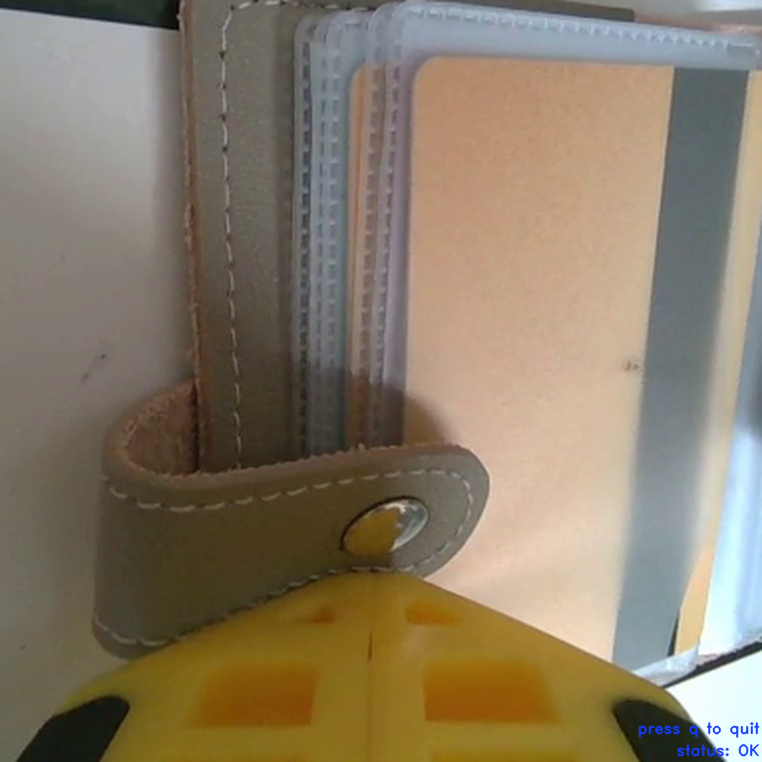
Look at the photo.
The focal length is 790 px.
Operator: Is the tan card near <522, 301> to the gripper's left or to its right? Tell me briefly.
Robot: Right.
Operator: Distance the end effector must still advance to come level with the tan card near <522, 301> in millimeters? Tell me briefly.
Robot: 13mm ahead.
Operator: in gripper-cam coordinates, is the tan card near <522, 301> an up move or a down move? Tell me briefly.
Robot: In the picture, up.
